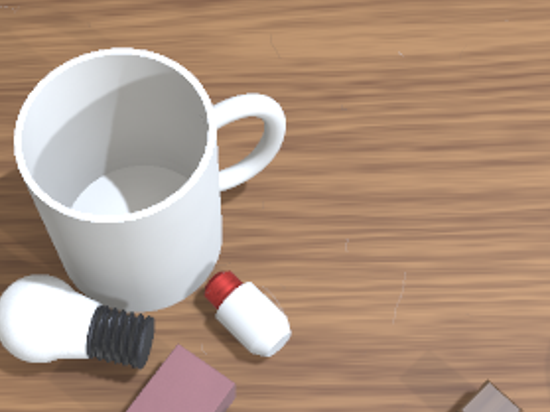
Query: How far back is the mug at [131, 162] relative to the bulb at [68, 326], as seen by the camera? [millimetres]
Result: 70 mm
Query: How far back is pixel [458, 131] relative to the plug at [247, 314], as seen by the camera? [millimetres]
Result: 75 mm
Query: Depth to the block at [178, 409], please. [millimetres]
Result: 394 mm
